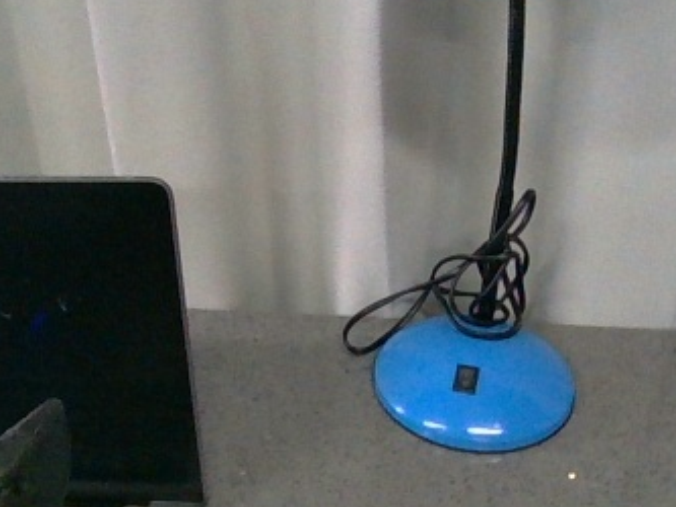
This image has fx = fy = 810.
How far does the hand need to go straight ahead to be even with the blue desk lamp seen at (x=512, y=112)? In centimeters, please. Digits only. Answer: 40.7
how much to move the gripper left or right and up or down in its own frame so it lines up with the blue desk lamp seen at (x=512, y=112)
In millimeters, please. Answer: right 112 / down 114
